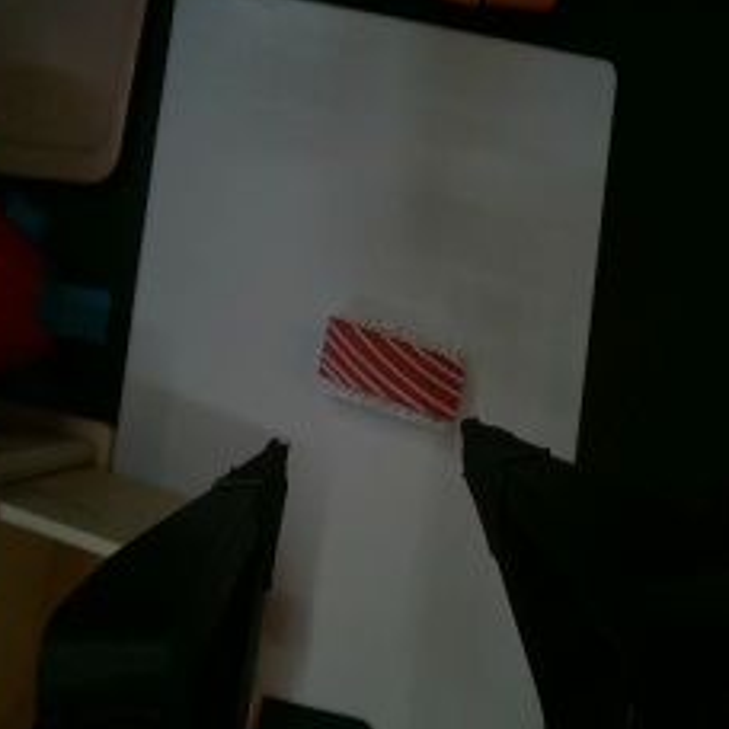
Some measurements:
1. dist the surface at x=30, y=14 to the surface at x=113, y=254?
About 12.6 cm apart.
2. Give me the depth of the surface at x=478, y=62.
29.9 cm.
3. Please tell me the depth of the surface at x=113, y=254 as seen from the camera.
30.8 cm or so.
